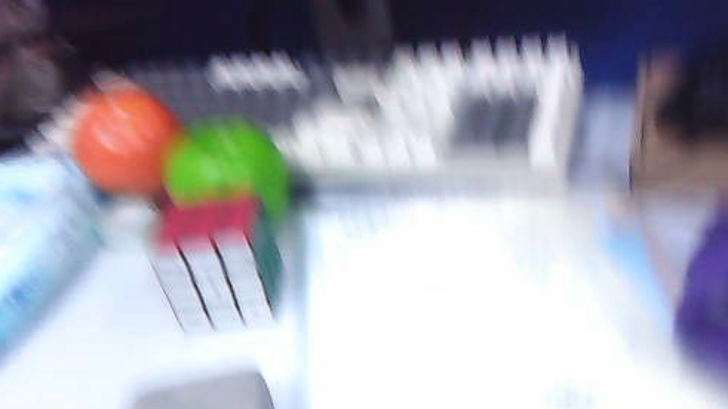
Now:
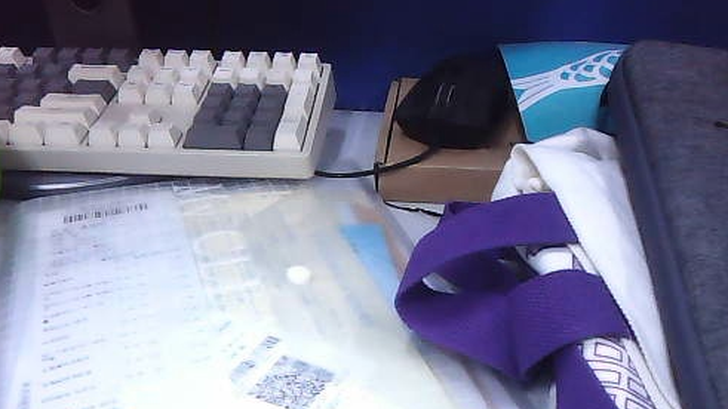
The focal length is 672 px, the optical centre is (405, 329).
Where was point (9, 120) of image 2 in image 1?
[295, 140]
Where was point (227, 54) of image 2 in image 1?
[478, 59]
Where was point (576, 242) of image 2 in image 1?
out of view
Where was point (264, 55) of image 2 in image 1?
[514, 57]
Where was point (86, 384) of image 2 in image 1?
[384, 392]
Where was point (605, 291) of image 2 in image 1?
out of view
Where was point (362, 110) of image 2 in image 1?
[607, 101]
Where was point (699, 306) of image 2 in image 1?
out of view
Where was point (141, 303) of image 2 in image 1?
[420, 315]
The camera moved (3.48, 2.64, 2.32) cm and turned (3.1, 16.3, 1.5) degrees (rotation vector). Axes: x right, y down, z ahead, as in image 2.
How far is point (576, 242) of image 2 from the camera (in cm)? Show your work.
Match in image 1: out of view, so can't triangulate
Depth by eye ≈ 30.2 cm
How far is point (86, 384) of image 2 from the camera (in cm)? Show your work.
Match in image 1: (384, 392)
Lens distortion: small
With the camera's turn undone = (384, 392) rotated by (-3.1, -16.3, -1.5) degrees = (187, 437)
Parallax in x = 187 - 86 = 101 px
Pixels from centre = 187 - 405 = -218 px
Depth = (focal length * move right - pixels from centre * move ahead) / parallax = (672 * 3.48 - (-218) * 2.32) / 101 = (2338.56 - (-505.76)) / 101 = 2844.32 / 101 = 28.2 cm
